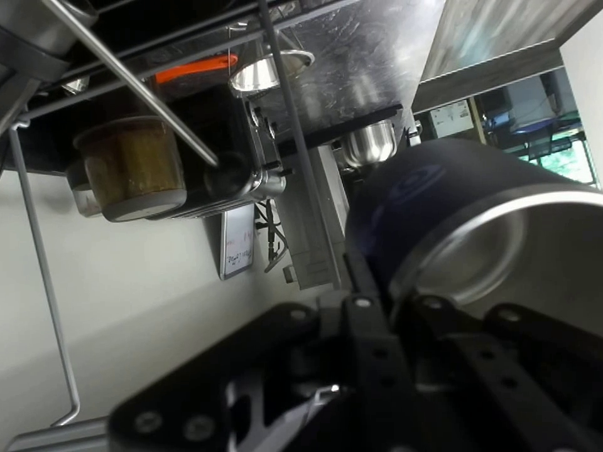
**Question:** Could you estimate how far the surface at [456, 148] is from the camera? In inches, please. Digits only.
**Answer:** 6.9

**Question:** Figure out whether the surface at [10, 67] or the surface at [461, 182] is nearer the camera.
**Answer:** surface at [461, 182]

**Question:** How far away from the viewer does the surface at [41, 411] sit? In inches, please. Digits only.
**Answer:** 20.5

